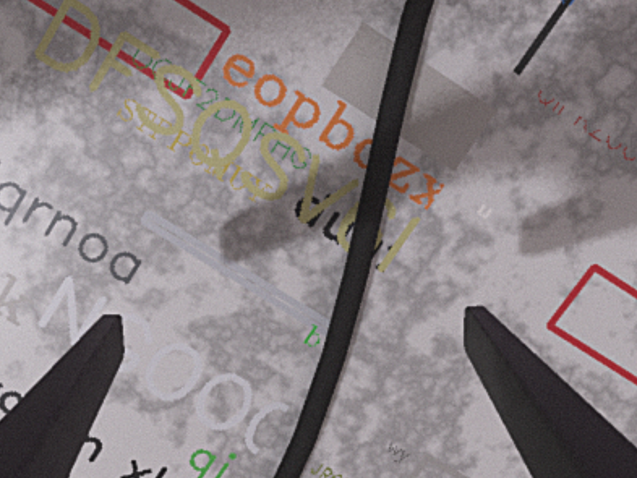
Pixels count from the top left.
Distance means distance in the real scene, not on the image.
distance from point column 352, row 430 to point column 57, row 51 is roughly 13 cm
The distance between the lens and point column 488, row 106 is 19 cm.
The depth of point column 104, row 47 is 19 cm.
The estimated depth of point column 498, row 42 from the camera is 19 cm.
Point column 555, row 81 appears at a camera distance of 19 cm.
